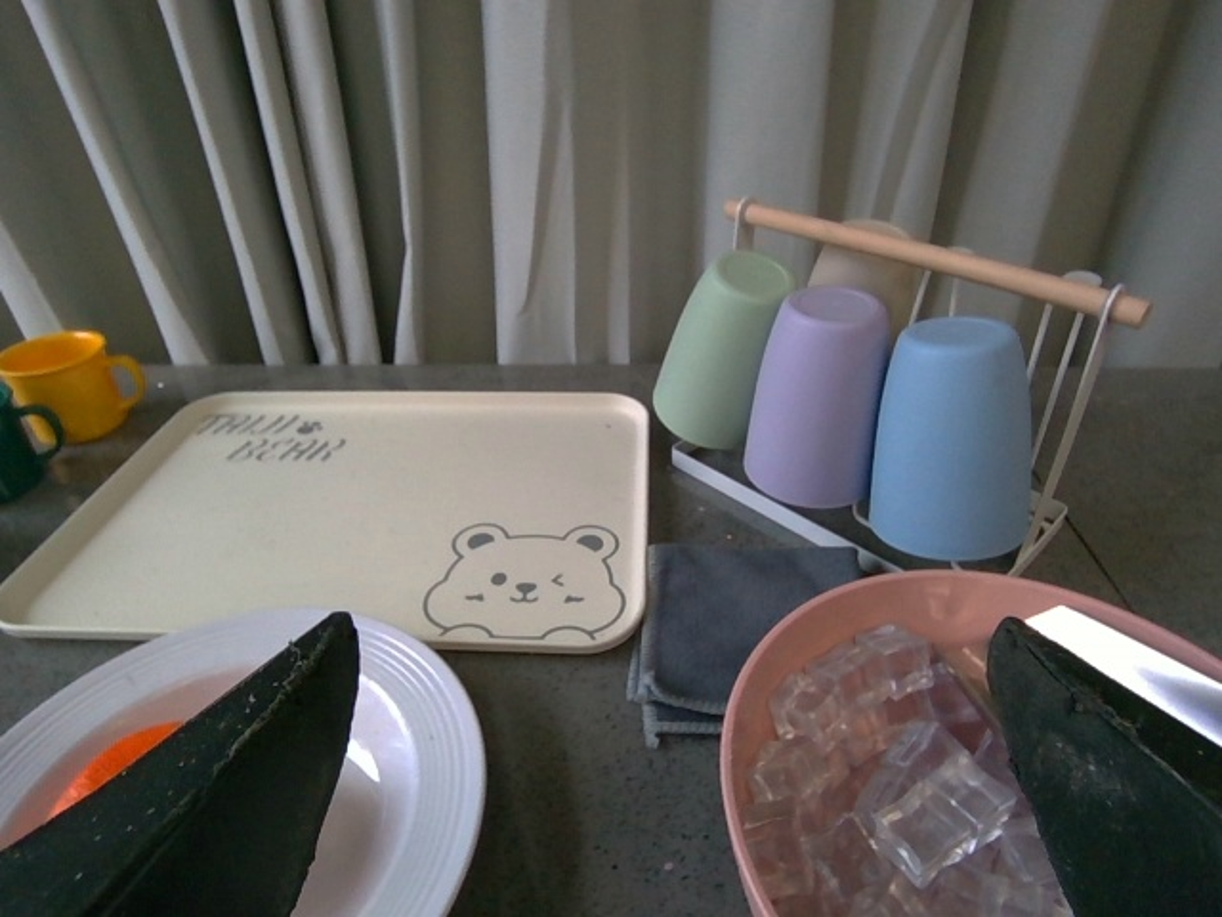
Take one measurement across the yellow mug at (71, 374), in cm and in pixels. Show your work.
True span ~ 6.9 cm
Edges: (46, 406), (102, 336)
Span in the image = sqrt((102 - 46)**2 + (406 - 336)**2) = 90 px
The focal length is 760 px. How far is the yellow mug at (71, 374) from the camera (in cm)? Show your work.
Depth = focal length * true span / span in the image = 760 * 6.9 / 90 = 58.3 cm
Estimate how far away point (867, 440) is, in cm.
39.8
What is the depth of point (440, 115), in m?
0.59
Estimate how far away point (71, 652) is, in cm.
41.5
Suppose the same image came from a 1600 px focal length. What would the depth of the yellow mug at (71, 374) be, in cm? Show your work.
Depth = focal length * true span / span in the image = 1600 * 6.9 / 90 = 122.7 cm
